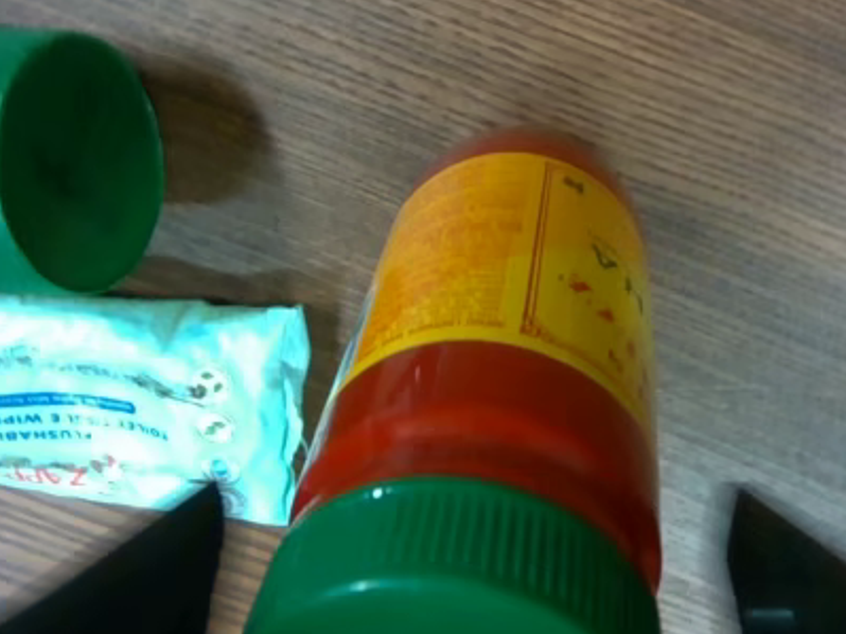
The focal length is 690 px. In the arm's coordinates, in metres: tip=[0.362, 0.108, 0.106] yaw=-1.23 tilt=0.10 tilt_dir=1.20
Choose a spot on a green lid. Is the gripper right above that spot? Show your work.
Green lid: pixel (435, 560)
Spot straight below the gripper: (473, 515)
Error right in the picture: about -0.003 m
Error up in the picture: about 0.010 m (measured in the arm's xy plane; from this camera angle, the point appears below the landing spot)
Picture right, in the arm's axes = (cos(yaw), sin(yaw)) = (cos(-1.23), sin(-1.23)) = (0.334, -0.942)
Picture up, in the arm's axes = (-sin(yaw), cos(yaw)) = (0.942, 0.334)
Move = error right * picture right + error up * picture up = -0.003 * (0.334, -0.942) + 0.010 * (0.942, 0.334) = (0.008, 0.006) m
Target = tip + move = (0.362, 0.108) + (0.008, 0.006) = (0.370, 0.114) m
Distance to move = sqrt(0.008^2 + 0.006^2) = 0.010 m
Lined up (within 0.02 m)? 0.010 < 0.02, so yes
